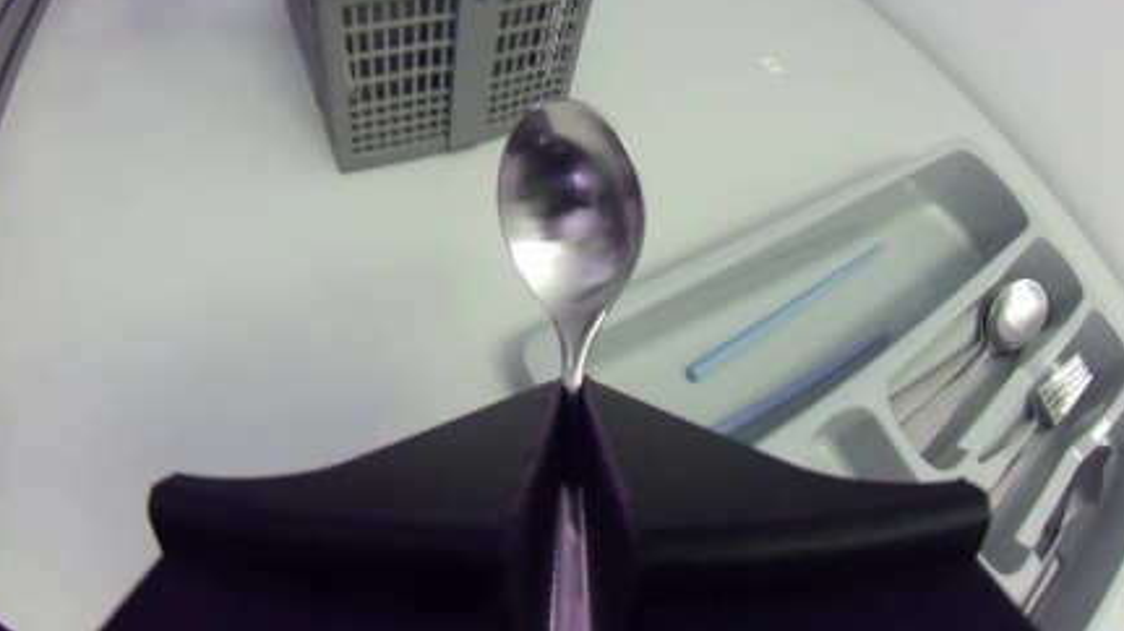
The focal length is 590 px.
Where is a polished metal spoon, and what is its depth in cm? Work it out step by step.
Position in the image: (569, 220)
Edges: (514, 260), (643, 217)
Size in pixels = √((643 - 514)² + (260 - 217)²) = 136 px
Physical size ≈ 2.4 cm
Distance from the camera = focal length × physical size / size in pixels = 590 × 2.4 / 136 = 10.4 cm
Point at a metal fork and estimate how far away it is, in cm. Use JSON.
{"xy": [1060, 387], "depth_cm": 28.9}
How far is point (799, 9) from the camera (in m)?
0.556
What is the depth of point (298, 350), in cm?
24.1
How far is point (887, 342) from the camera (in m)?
0.306
